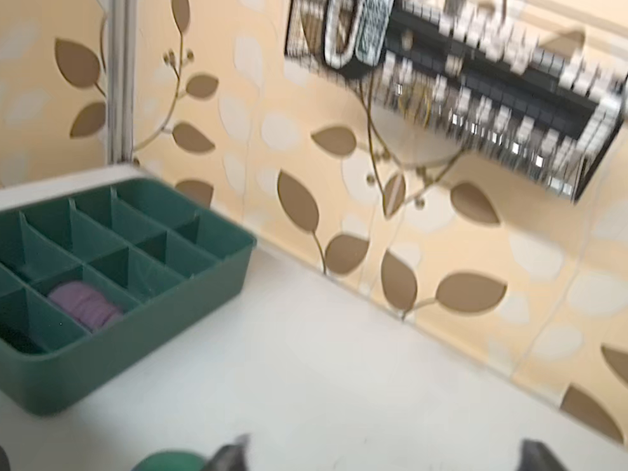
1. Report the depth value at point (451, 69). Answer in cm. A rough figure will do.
41 cm
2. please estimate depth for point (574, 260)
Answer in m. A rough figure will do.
0.54 m
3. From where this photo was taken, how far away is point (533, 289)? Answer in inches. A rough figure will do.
23 in
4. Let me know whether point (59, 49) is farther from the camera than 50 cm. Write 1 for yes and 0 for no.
1
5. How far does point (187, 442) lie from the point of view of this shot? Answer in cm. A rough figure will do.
46 cm
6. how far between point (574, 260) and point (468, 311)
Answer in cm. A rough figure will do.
18 cm
